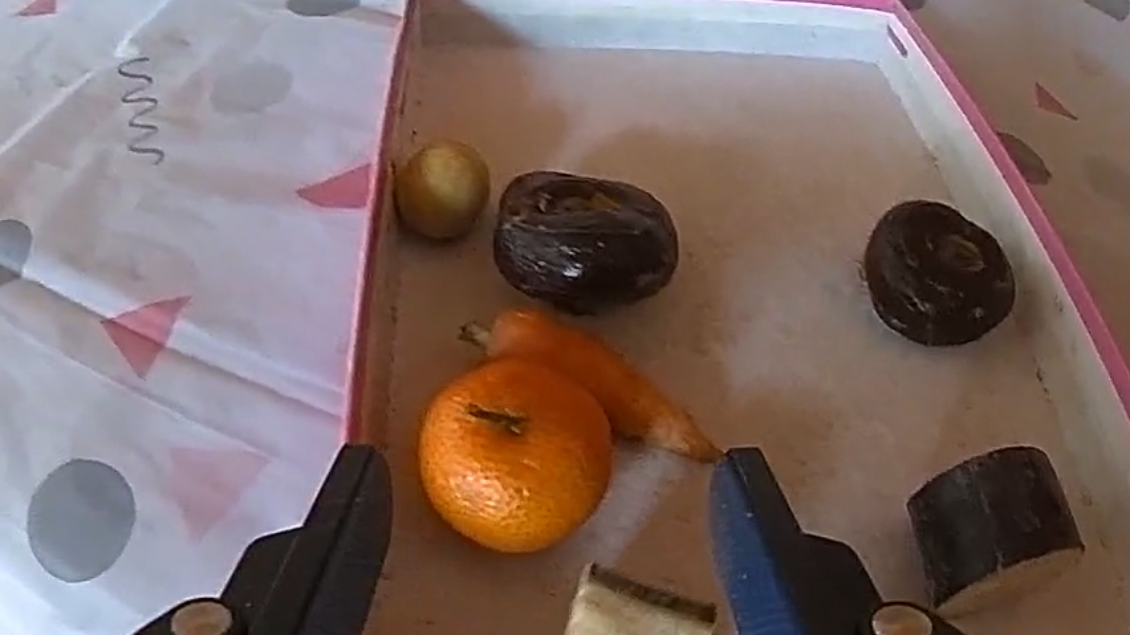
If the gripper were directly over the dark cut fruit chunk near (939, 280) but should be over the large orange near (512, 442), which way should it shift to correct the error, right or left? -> Left.
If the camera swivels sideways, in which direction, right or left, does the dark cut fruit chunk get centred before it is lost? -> Right.
